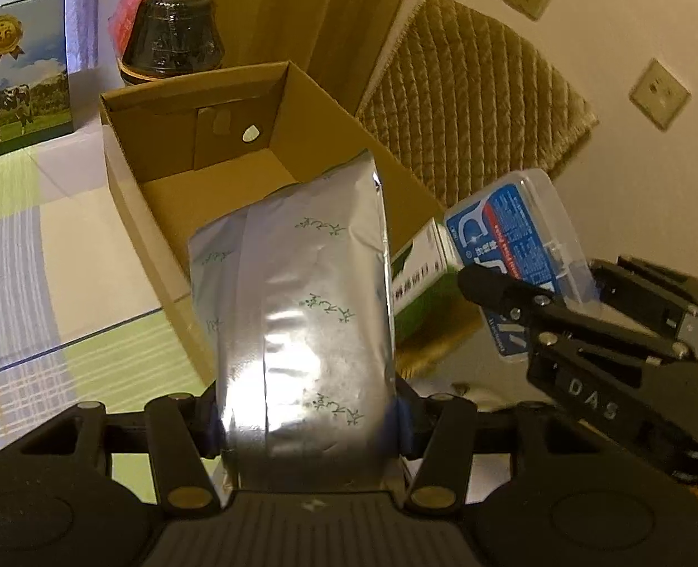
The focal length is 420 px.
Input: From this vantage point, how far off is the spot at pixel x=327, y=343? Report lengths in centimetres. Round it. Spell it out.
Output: twelve centimetres
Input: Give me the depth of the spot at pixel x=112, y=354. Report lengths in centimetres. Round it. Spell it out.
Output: thirty-one centimetres
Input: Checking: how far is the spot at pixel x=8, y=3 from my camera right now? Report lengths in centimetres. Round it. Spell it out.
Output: twenty-three centimetres
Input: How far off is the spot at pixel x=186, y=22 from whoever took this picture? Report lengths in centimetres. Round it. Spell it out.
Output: thirty-six centimetres
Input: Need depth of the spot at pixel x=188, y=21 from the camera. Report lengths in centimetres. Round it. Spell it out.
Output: thirty-six centimetres
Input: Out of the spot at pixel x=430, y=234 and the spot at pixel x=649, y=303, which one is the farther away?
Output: the spot at pixel x=430, y=234
